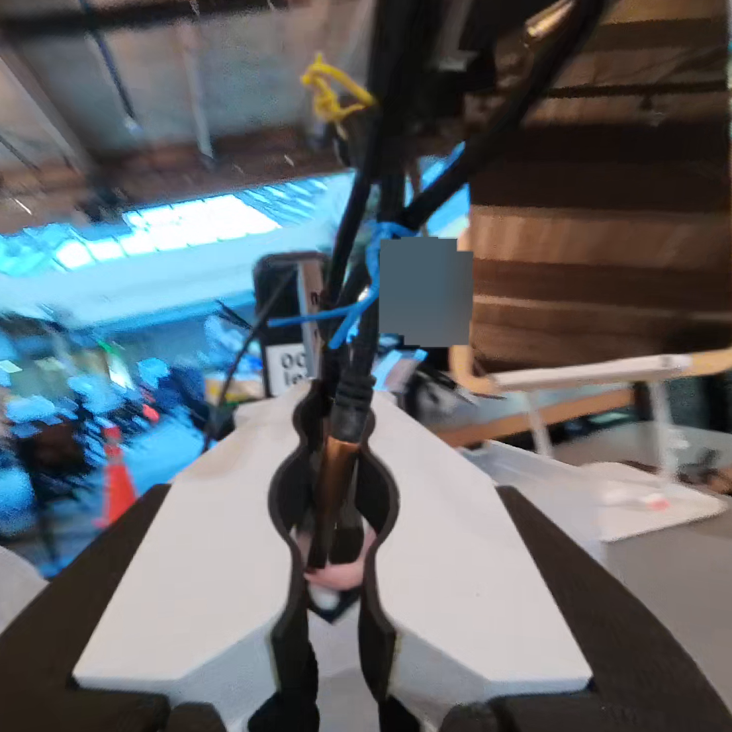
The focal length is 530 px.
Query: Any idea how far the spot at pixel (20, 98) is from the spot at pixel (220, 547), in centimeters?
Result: 565.7 centimeters
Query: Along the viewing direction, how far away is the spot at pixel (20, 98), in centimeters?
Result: 449.6 centimeters
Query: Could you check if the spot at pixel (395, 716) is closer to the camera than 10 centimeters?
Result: no
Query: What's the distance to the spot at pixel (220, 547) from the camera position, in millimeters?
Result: 79 millimeters
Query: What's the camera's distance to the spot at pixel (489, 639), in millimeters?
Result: 66 millimeters
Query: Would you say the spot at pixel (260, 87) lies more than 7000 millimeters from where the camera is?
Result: no
